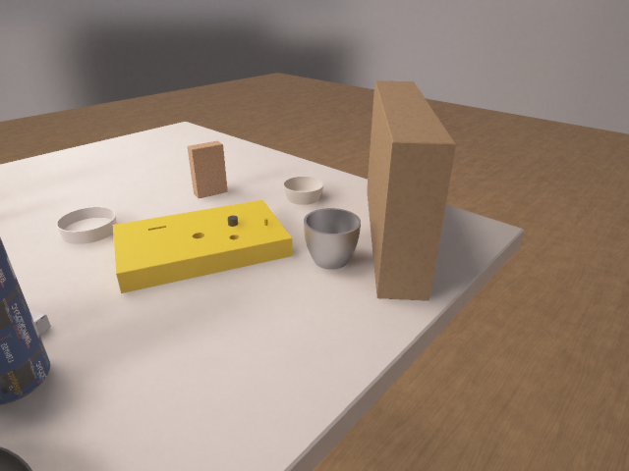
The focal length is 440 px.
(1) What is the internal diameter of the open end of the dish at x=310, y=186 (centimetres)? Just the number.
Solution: 5.5
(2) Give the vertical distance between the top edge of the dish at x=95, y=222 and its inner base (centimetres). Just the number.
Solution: 1.5
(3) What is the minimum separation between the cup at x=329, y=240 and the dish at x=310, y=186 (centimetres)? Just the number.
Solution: 11.0
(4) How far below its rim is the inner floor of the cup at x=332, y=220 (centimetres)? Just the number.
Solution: 4.7
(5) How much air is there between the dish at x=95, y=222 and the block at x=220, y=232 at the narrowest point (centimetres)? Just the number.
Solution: 1.9
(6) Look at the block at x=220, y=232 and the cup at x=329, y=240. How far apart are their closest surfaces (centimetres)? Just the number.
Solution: 1.6
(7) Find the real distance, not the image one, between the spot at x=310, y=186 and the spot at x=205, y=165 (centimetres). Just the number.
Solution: 15.1
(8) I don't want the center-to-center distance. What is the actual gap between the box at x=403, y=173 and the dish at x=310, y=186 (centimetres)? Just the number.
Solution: 6.3
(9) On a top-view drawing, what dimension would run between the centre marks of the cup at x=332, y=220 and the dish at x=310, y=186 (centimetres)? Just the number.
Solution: 16.8
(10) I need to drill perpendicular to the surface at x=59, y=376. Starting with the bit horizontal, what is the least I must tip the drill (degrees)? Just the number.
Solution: 90
